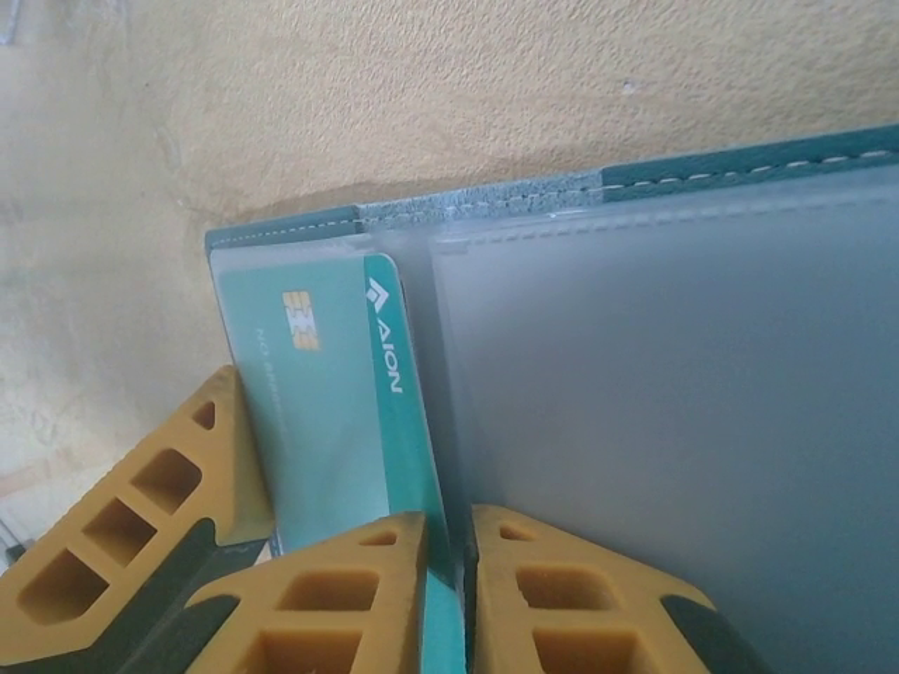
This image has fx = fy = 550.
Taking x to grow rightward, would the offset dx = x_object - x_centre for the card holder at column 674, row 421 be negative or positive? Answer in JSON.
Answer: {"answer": "positive"}
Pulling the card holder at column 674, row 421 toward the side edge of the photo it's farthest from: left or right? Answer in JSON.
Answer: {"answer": "left"}
